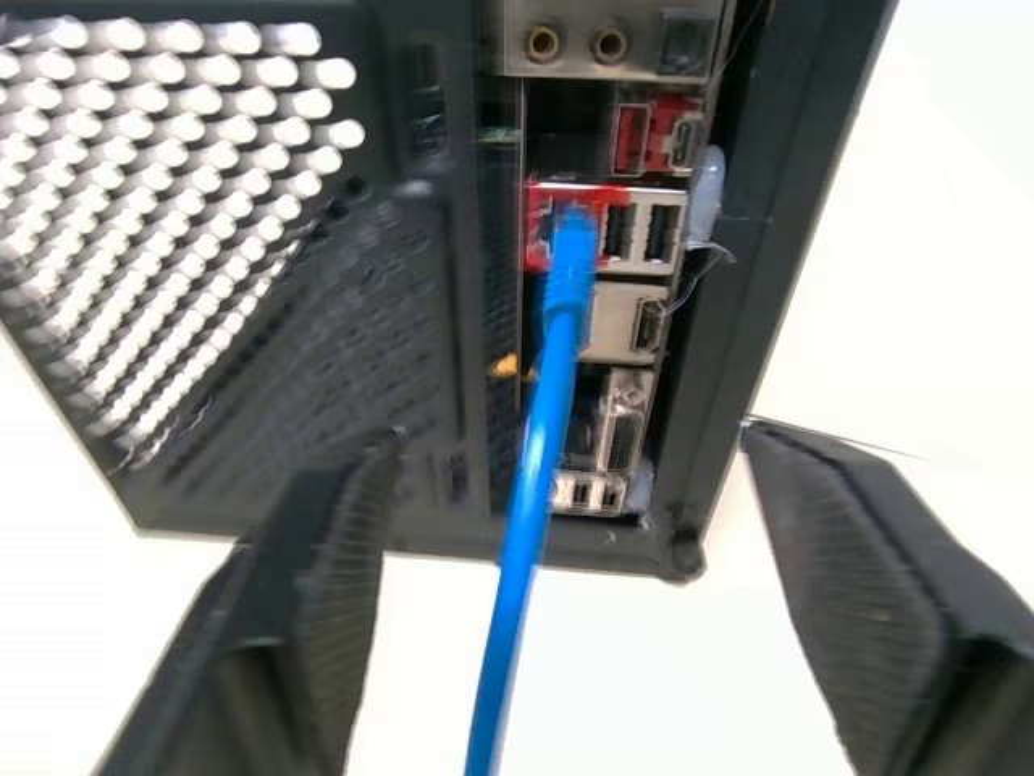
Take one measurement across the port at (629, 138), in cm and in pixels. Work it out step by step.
True span ≈ 1.3 cm
Endpoints: (626, 176), (633, 105)
Span in the image = √((633 - 626)² + (176 - 105)²) = 71 px
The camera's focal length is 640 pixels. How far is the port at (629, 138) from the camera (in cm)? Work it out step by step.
Depth = focal length × true span / span in the image = 640 × 1.3 / 71 = 11.7 cm
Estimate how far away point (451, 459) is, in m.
0.184
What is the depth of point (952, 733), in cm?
6.2
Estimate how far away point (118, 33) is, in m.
0.122
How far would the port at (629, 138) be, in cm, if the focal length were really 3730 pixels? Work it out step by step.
Depth = focal length × true span / span in the image = 3730 × 1.3 / 71 = 68.3 cm
